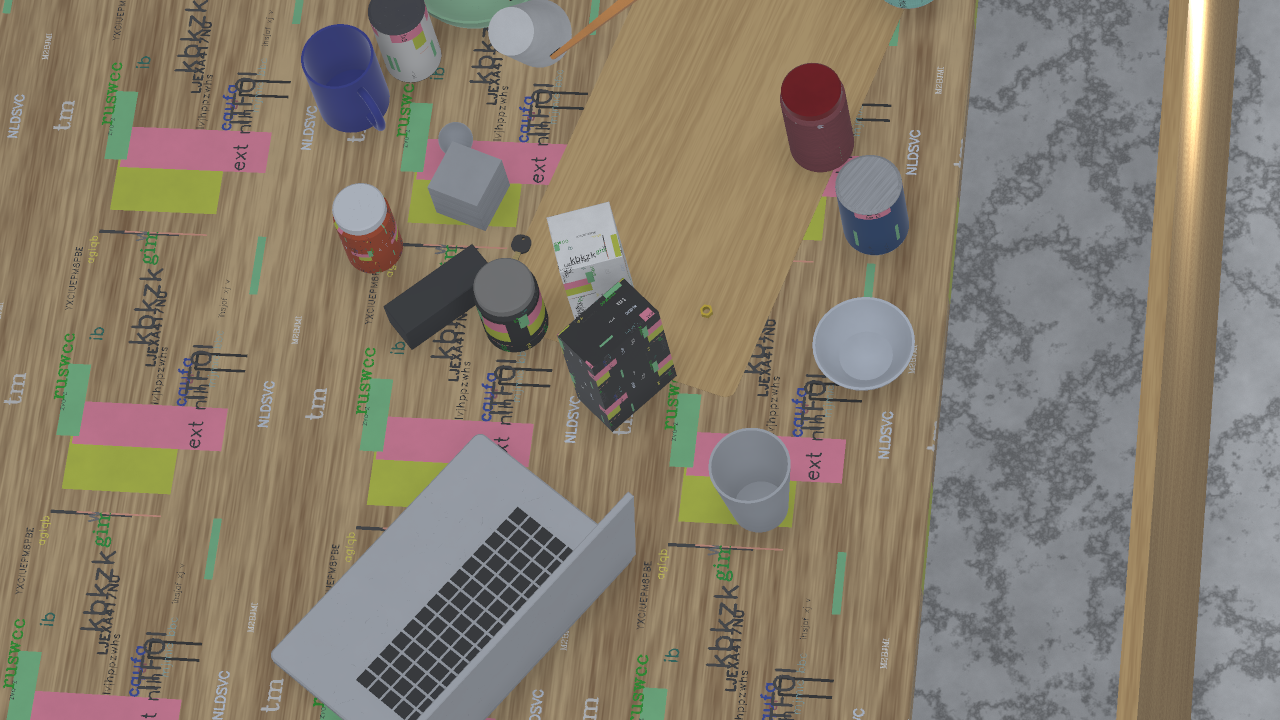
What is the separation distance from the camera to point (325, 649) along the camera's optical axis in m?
5.276

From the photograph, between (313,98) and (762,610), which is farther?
(313,98)

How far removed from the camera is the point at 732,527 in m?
5.289

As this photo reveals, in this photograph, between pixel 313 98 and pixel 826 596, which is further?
pixel 313 98

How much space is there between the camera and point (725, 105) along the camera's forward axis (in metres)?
5.511

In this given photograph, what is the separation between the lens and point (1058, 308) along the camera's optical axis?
6.072 metres

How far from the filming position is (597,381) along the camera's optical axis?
5.236 metres

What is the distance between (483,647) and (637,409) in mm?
443

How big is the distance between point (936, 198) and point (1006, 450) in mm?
655

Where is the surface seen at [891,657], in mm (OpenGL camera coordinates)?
(271, -320, -5201)

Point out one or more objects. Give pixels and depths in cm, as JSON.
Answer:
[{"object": "can", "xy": [872, 204], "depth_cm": 531.1}, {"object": "jar", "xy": [510, 305], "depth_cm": 531.8}]

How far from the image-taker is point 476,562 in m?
5.296

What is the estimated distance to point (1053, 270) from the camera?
6.095 metres

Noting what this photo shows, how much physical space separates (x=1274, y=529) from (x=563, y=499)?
1.047m

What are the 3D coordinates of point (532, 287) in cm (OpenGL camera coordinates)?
(-11.9, 8.0, -532.6)

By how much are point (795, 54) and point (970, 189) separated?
0.690 metres

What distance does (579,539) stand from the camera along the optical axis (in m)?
5.293

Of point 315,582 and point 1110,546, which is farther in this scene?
point 1110,546
